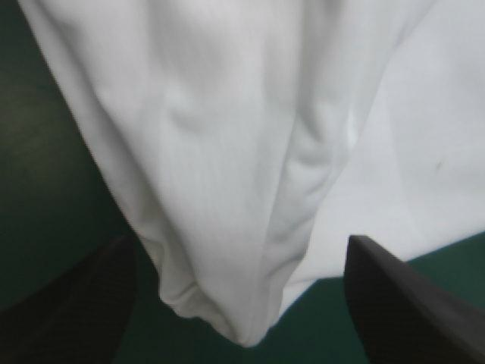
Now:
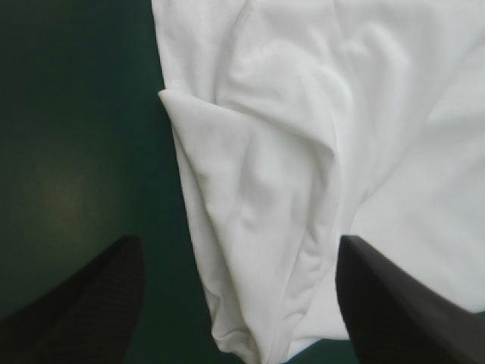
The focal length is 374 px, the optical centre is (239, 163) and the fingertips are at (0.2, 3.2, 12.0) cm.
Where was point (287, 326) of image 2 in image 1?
[274, 284]
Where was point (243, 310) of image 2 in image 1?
[199, 276]
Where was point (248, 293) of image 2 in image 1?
[202, 248]
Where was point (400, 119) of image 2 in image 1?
out of view
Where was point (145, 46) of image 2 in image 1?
out of view
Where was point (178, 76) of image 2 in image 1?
out of view
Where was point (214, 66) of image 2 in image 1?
out of view
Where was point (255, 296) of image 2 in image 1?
[214, 251]
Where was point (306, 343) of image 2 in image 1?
[305, 285]
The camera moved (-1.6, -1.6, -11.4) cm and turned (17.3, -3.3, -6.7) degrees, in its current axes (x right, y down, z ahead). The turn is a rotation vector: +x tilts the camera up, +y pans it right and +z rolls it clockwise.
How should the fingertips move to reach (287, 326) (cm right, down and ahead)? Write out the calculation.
Match in image 1: (274, 284)
Lens distortion: small
Without the rotation = (274, 284) rotated by (-17.3, 3.3, 6.7) degrees = (279, 434)
Disparity in y = 434 - 326 = 108 px
Pixels from centre = 434 - 163 = 271 px
Depth = (focal length * move down - pixels from centre * move ahead) / disparity = (374 * (-1.6) - 271 * (-11.4)) / 108 = (-598.4 - (-3089.4)) / 108 = 2491 / 108 = 23.1 cm
Right of the camera = (x - centre x) * depth / focal length = (287 - 239) * 23.1 / 374 = 3.0 cm
Down from the camera = (y - centre y) * depth / focal length = (326 - 163) * 23.1 / 374 = 10.1 cm
Offset = (right, down, depth) - fingertips = (3.0, 10.1, 23.1) - (0.2, 3.2, 12.0) = (2.8, 6.9, 11.1) cm
Between the fingers? no
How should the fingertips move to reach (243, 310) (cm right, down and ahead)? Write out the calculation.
Match in image 1: (199, 276)
Lens distortion: small
Without the rotation = (199, 276) rotated by (-17.3, 3.3, 6.7) degrees = (194, 409)
Disparity in y = 409 - 310 = 99 px
Pixels from centre = 409 - 163 = 246 px
Depth = (focal length * move down - pixels from centre * move ahead) / disparity = (374 * (-1.6) - 246 * (-11.4)) / 99 = (-598.4 - (-2804.4)) / 99 = 2206 / 99 = 22.3 cm
Right of the camera = (x - centre x) * depth / focal length = (243 - 239) * 22.3 / 374 = 0.2 cm
Down from the camera = (y - centre y) * depth / focal length = (310 - 163) * 22.3 / 374 = 8.8 cm
Offset = (right, down, depth) - fingertips = (0.2, 8.8, 22.3) - (0.2, 3.2, 12.0) = (0.0, 5.6, 10.3) cm
Between the fingers? no
